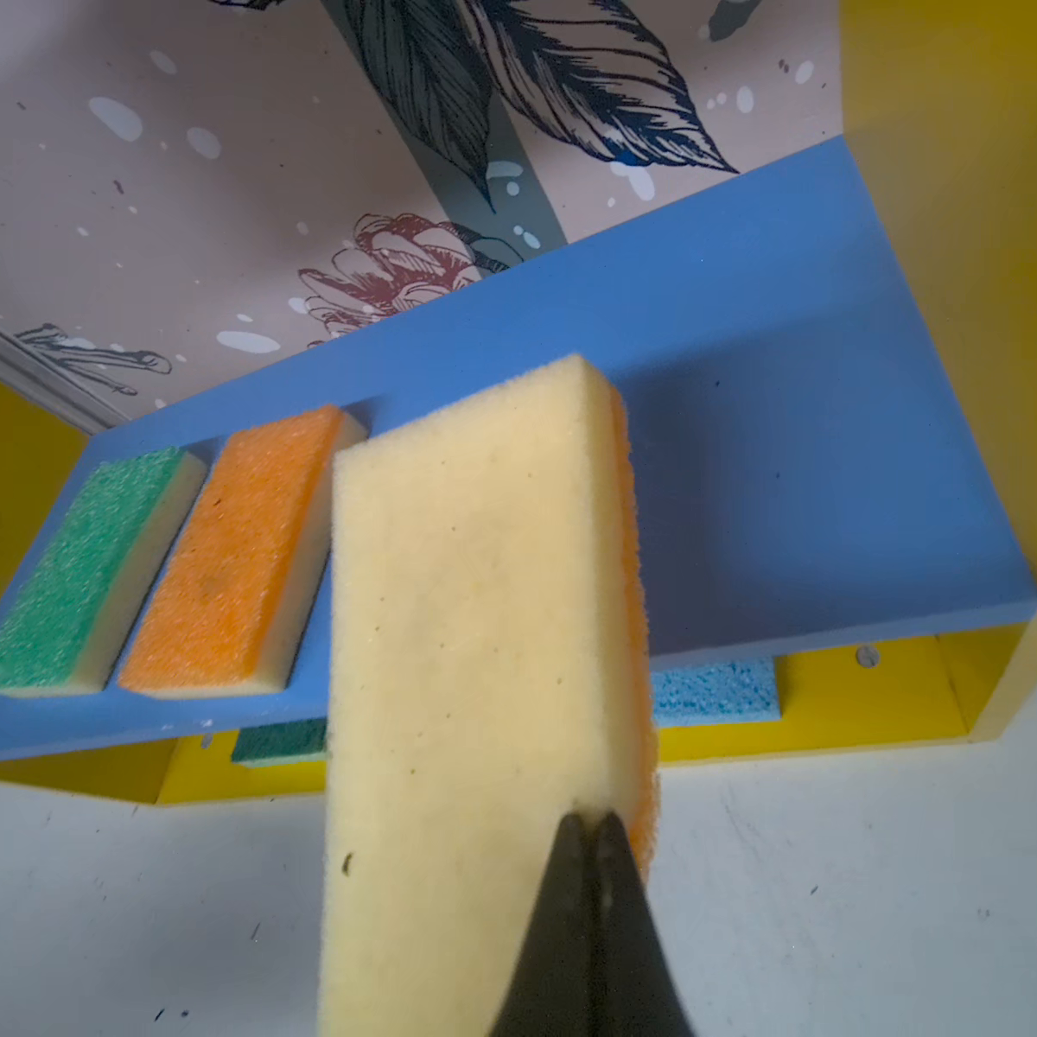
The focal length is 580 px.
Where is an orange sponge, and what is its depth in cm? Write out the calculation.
Position in the image: (216, 642)
Edge pixels: (196, 697), (311, 412)
Size in pixels = sqrt((311 - 196)^2 + (697 - 412)^2) = 307 px
Real size: about 11.8 cm
Depth = focal length * real size / size in pixels = 580 * 11.8 / 307 = 22.3 cm
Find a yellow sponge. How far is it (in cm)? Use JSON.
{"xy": [493, 728], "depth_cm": 10.3}
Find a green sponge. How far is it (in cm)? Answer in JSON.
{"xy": [54, 650], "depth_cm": 25.3}
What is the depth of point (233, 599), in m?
0.22
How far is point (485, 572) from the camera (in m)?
0.11
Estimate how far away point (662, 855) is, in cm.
27.2
